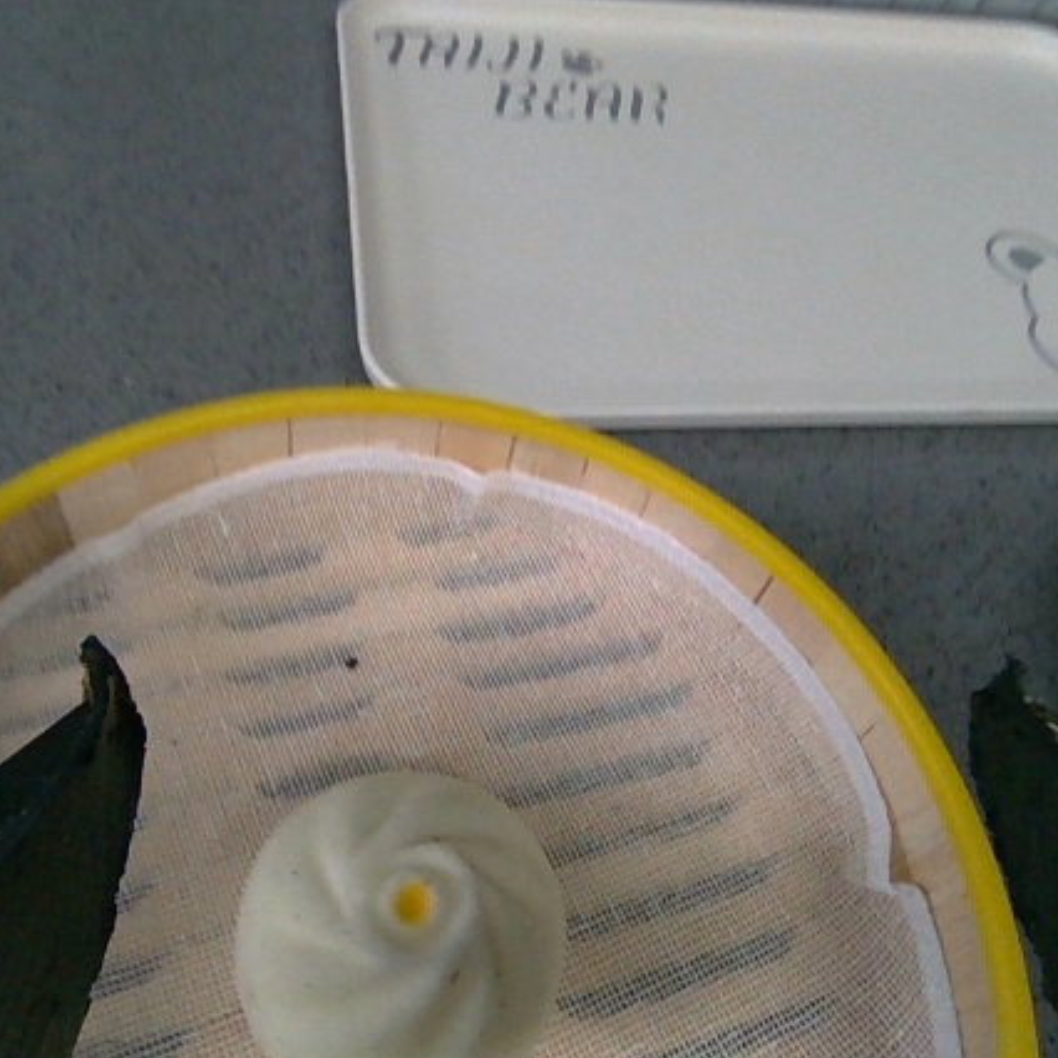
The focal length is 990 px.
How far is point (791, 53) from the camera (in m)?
0.510
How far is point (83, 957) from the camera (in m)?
0.086
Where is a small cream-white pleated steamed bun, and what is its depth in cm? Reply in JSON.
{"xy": [401, 907], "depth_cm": 15.7}
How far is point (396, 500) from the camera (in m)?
0.237
